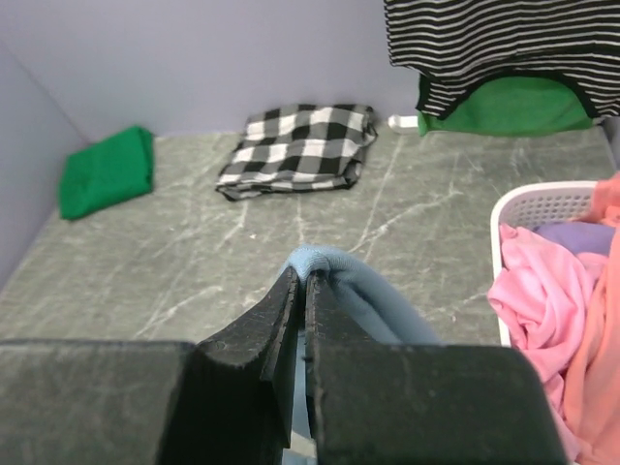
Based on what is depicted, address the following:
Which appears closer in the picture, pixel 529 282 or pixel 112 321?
pixel 529 282

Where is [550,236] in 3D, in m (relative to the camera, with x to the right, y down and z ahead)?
(0.311, 0.008, 0.504)

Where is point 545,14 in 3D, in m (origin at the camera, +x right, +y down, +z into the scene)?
(0.265, -0.252, 0.438)

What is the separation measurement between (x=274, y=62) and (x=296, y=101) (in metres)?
0.093

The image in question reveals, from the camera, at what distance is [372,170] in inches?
28.37

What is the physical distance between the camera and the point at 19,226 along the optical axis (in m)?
0.826

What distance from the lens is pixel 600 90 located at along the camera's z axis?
1.611 feet

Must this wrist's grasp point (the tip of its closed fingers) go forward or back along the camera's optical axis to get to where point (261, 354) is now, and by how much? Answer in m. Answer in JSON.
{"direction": "back", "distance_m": 0.079}

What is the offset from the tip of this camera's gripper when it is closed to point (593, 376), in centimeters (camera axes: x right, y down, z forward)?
(29.0, 13.2, 24.0)

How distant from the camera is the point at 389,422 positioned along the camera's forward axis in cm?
3.0

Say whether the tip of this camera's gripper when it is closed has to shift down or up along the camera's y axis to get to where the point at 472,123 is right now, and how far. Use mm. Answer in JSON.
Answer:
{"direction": "up", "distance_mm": 185}

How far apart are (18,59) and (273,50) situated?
0.582 meters

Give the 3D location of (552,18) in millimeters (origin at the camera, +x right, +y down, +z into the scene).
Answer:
(275, -248, 441)

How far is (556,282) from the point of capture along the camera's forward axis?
429mm

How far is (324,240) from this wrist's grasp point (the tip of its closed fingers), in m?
0.507

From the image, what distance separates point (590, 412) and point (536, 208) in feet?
0.889

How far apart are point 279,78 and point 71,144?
0.588m

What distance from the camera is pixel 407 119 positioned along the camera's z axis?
0.747 metres

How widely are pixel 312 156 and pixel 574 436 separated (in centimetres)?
55.7

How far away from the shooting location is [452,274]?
0.572 metres

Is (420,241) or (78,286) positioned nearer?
(420,241)

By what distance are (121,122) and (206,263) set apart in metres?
0.496

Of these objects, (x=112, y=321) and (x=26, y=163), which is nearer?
(x=112, y=321)

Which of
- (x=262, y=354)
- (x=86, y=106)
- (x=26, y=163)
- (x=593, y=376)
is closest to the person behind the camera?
(x=262, y=354)

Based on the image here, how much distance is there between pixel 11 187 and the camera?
811mm

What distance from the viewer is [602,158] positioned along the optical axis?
631mm

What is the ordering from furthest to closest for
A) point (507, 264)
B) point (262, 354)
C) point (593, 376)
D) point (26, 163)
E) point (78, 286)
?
point (26, 163)
point (78, 286)
point (507, 264)
point (593, 376)
point (262, 354)
